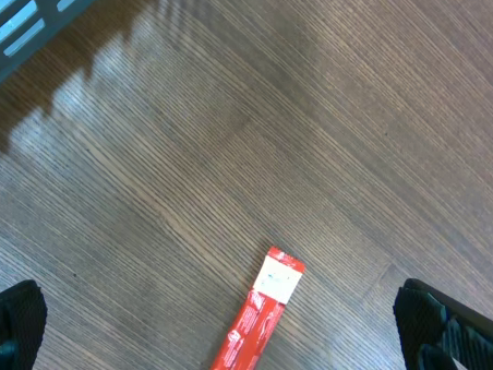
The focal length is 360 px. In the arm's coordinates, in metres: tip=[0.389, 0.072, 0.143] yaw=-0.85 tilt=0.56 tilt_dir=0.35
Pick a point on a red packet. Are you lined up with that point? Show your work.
Red packet: at (280, 273)
Where the gripper would land: (170, 235)
Gap right in the picture ≈ 0.080 m
Gap up in the picture ≈ -0.028 m
Picture right, in the arm's axes = (cos(yaw), sin(yaw)) = (cos(-0.85), sin(-0.85)) = (0.660, -0.751)
Picture up, in the arm's axes = (-sin(yaw), cos(yaw)) = (0.751, 0.660)
Move = gap right × picture right + gap up × picture up = 0.080 × (0.660, -0.751) + (-0.028) × (0.751, 0.660) = (0.032, -0.079) m
Goal = tip + move = (0.389, 0.072) + (0.032, -0.079) = (0.421, -0.007) m
Distance to move = √(0.032² + (-0.079)²) = 0.085 m
Lined up (within 0.02 m)? 0.085 ≥ 0.02, so no
